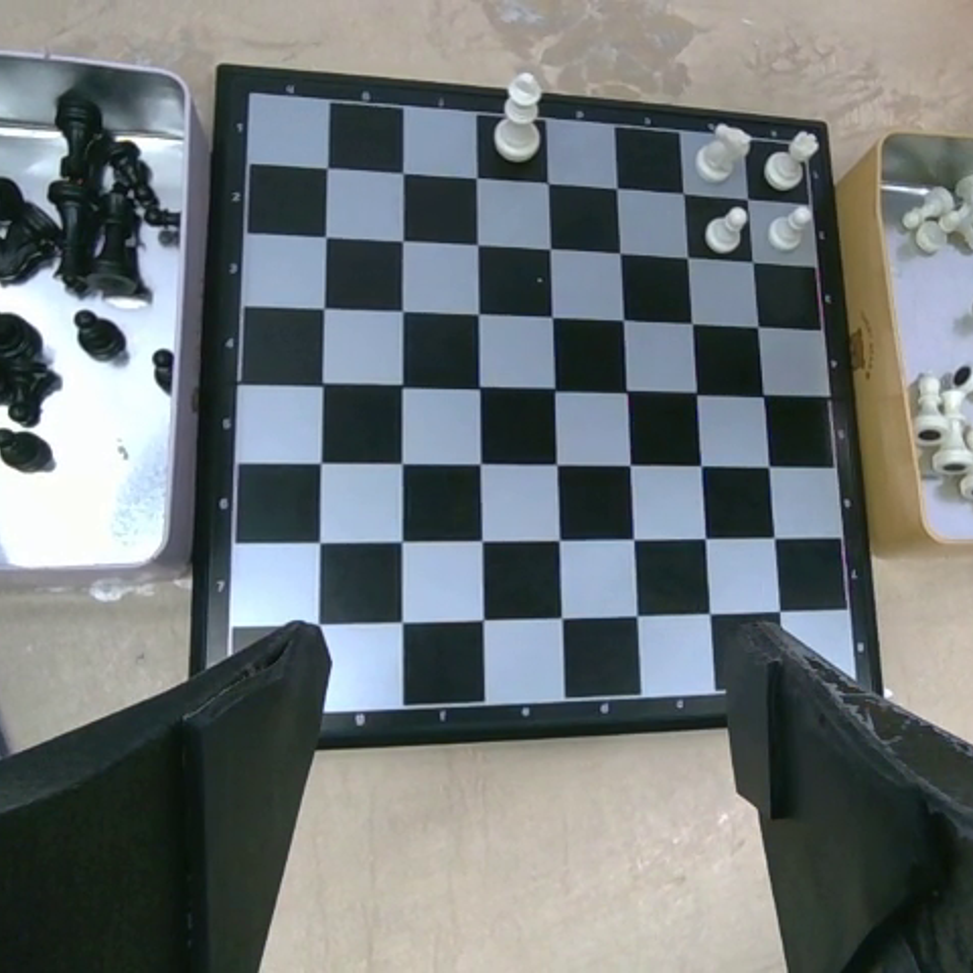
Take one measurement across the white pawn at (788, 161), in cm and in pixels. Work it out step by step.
True size ≈ 2.8 cm
Edges: (774, 189), (804, 131)
Apparent size = √((804 − 774)² + (189 − 131)²) = 65 px
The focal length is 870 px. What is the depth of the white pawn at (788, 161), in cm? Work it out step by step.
Distance = focal length × true size / apparent size = 870 × 2.8 / 65 = 37.5 cm
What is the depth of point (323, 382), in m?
0.349
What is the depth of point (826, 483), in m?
0.387
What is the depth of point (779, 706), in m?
0.122
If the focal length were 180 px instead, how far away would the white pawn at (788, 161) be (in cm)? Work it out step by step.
Distance = focal length × true size / apparent size = 180 × 2.8 / 65 = 7.8 cm
